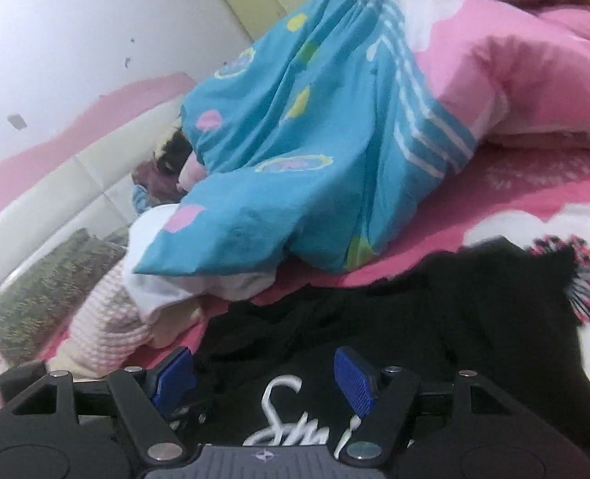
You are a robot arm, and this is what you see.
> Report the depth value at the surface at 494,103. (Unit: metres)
Approximately 0.304 metres.
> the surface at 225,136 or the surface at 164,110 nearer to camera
The surface at 225,136.
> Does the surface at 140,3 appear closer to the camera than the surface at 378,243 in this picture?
No.
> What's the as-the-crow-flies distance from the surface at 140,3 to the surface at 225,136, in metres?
Approximately 1.347 metres.
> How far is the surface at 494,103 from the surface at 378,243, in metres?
Approximately 0.213 metres.
